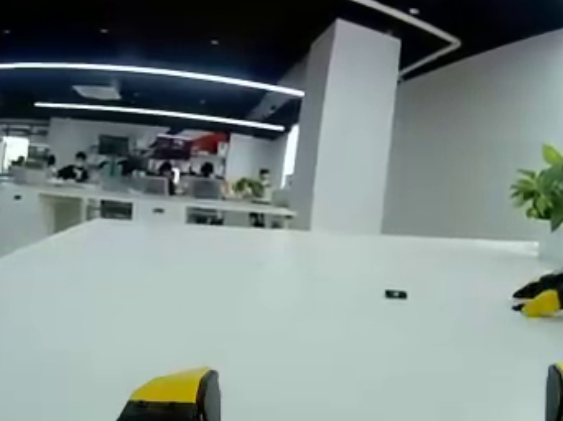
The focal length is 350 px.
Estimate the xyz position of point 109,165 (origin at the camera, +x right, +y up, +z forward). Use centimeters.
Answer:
(-299.2, 74.0, 542.0)

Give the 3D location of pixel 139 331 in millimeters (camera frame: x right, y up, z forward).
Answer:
(-134, -105, 285)

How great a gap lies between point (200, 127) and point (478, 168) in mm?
4404

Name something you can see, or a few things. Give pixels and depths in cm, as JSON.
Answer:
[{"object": "wide white table", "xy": [325, 341], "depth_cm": 30.0}]

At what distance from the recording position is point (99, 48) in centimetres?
396.6

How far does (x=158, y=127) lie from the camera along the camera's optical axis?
571.1 cm

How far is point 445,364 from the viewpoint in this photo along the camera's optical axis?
0.25 metres

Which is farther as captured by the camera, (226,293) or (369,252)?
(369,252)

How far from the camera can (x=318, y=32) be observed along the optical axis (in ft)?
11.03

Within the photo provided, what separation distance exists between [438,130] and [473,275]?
3117mm

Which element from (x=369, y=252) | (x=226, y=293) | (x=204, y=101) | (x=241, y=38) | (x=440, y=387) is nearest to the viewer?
(x=440, y=387)

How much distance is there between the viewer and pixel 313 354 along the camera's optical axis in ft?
0.90

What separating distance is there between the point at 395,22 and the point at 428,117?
114.0 cm

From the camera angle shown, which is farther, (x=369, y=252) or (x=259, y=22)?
(x=259, y=22)

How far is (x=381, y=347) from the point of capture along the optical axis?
28.6 cm

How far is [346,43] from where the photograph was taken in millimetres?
2892

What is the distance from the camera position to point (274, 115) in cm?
544.3

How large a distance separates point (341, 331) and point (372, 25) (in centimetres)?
340.8
